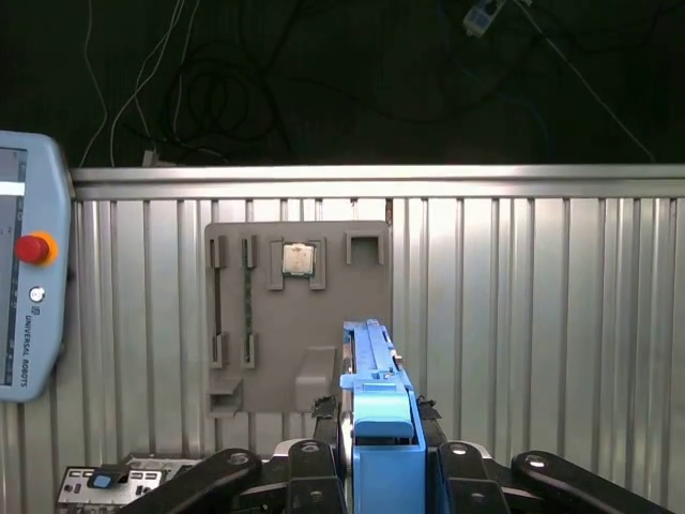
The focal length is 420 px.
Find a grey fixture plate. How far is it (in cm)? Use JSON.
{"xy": [320, 311], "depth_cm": 47.5}
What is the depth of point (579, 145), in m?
1.28
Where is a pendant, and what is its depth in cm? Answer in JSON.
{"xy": [32, 278], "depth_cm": 45.4}
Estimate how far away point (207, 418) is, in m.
0.49
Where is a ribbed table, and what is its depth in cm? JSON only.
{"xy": [535, 321], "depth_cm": 47.8}
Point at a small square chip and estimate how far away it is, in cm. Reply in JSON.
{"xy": [298, 260], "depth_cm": 46.2}
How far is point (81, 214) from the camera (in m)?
0.49
